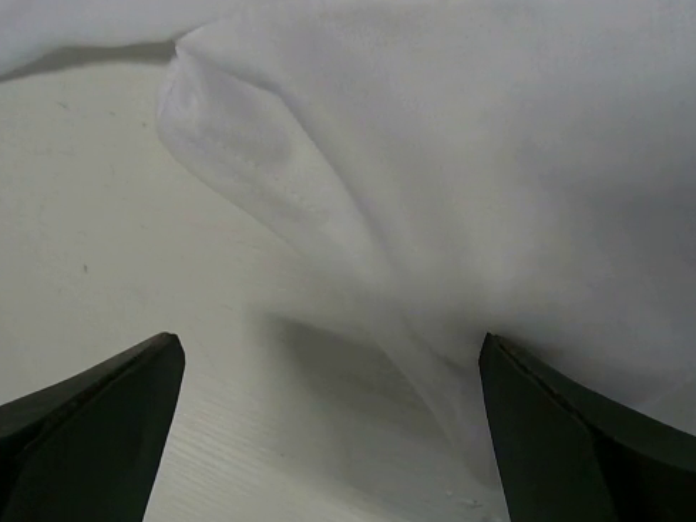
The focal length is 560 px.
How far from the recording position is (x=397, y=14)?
5.24 inches

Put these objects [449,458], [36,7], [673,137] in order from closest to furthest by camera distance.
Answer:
1. [673,137]
2. [449,458]
3. [36,7]

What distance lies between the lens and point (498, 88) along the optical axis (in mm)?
127

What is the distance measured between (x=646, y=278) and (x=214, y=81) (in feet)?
0.415

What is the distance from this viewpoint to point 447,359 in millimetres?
155

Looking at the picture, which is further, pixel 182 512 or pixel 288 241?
pixel 182 512

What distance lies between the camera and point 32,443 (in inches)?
3.12

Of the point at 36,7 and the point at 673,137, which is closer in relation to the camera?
the point at 673,137

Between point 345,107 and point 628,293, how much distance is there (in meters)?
0.083

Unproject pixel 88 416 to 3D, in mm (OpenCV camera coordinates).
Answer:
(-45, 27, 96)

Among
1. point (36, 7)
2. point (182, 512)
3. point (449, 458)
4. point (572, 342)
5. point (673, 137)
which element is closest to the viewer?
point (673, 137)

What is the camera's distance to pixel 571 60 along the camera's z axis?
11.9 cm

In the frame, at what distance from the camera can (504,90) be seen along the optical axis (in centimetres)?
12.7

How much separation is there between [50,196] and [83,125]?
3.8 cm

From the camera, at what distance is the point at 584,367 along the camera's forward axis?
13.7cm

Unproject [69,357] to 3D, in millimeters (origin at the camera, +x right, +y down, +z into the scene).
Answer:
(-124, 43, 247)

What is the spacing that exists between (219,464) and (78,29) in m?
0.164

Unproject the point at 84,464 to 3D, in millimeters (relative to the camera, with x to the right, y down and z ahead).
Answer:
(-45, 35, 94)

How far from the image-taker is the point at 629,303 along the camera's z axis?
0.419 feet

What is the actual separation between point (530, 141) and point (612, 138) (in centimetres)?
1.7

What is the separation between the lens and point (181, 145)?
0.177 m

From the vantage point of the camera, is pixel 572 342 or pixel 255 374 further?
pixel 255 374

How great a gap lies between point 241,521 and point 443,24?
0.653 ft
